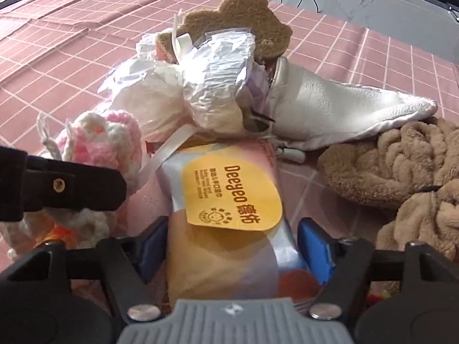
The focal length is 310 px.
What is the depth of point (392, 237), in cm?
14.2
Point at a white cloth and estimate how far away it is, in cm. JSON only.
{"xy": [315, 113], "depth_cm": 21.7}
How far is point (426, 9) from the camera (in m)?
1.06
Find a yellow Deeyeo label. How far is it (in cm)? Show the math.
Location: (230, 193)
Edges: (182, 186), (279, 196)
Size in the image = √((279 - 182)² + (196 - 186)²) = 98 px
Physical size ≈ 4.7 cm
Depth = focal length · physical size / size in the image = 310 · 4.7 / 98 = 14.9 cm
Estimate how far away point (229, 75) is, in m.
0.17
